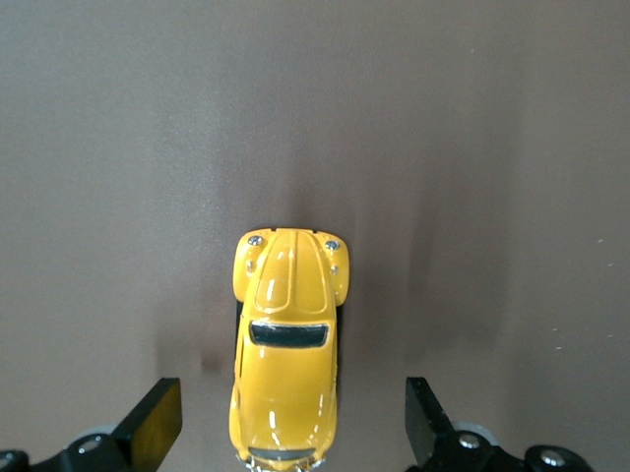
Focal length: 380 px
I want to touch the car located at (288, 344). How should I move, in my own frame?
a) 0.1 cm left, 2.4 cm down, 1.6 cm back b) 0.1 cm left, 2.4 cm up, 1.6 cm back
b) 0.1 cm left, 2.4 cm up, 1.6 cm back
